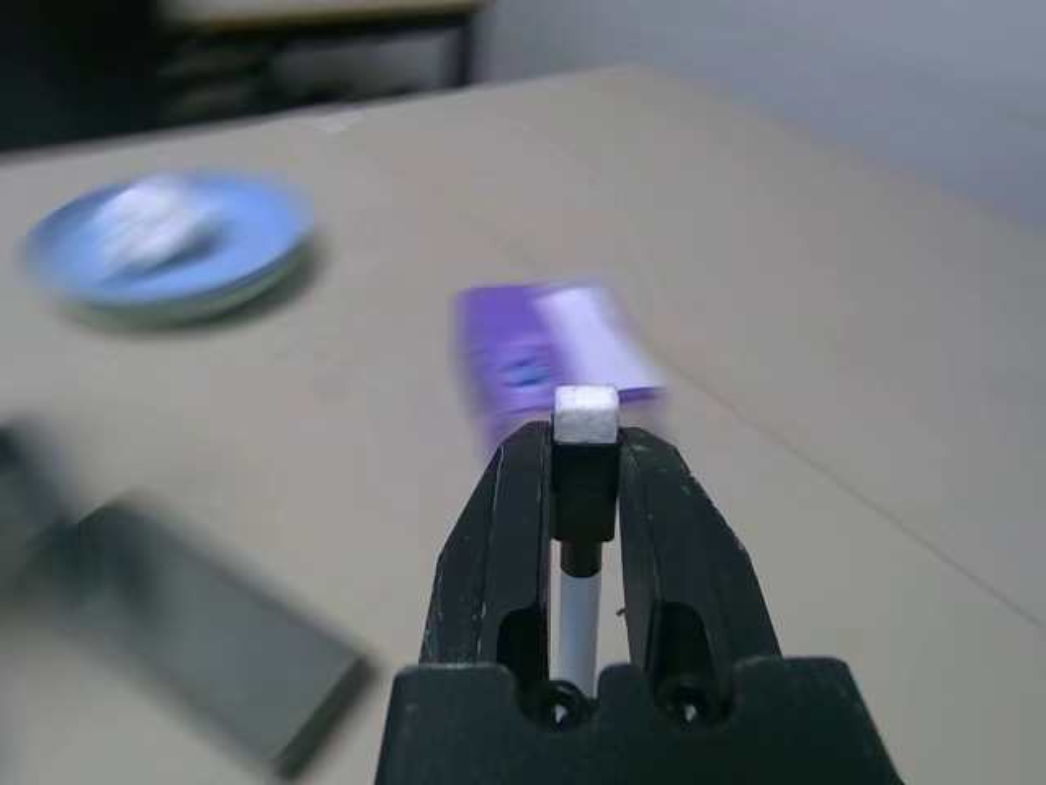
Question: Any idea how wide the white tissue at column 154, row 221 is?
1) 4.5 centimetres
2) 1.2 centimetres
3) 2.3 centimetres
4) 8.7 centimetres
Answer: 4

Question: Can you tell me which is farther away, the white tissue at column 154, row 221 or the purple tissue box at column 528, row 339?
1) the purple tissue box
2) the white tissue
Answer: 2

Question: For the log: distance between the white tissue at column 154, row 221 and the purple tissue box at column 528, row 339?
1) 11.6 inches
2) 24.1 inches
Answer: 1

